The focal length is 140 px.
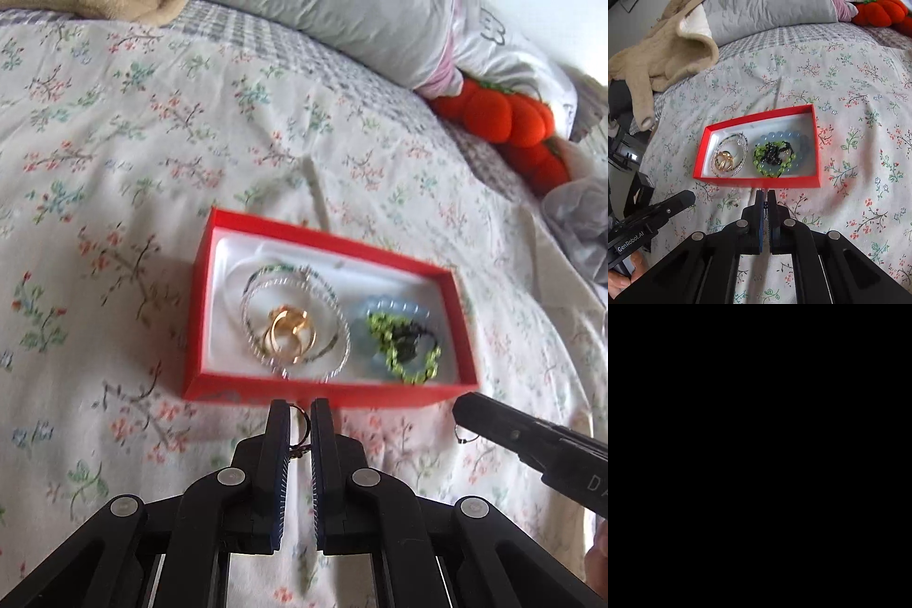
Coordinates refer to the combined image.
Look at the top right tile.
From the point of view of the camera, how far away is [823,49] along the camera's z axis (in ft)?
0.888

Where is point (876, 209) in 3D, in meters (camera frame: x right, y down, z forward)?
(0.145, 0.070, 0.126)

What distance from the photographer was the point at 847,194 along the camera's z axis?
5.84 inches

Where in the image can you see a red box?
[756, 181]

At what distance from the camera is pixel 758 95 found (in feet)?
1.072

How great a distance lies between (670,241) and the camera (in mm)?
222

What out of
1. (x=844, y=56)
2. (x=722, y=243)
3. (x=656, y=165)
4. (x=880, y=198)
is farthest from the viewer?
(x=656, y=165)

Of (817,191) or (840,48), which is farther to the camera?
(840,48)

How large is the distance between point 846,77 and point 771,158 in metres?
0.272

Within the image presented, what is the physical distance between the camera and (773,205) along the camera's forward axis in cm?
9.7

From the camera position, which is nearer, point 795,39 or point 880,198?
point 880,198

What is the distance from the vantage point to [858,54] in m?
0.232

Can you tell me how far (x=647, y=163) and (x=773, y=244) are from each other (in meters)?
0.545

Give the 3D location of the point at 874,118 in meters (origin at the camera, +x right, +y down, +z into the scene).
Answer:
(0.179, -0.055, 0.170)

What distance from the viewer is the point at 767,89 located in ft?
1.080

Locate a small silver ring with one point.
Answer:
(765, 206)

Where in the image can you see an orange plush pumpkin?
(884, 11)

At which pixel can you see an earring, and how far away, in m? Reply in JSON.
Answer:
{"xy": [732, 205], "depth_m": 0.216}

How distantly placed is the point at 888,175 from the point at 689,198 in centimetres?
25.7

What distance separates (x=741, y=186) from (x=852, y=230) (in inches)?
6.62

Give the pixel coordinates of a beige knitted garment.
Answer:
(665,51)

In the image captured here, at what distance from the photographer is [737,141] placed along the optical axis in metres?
0.219
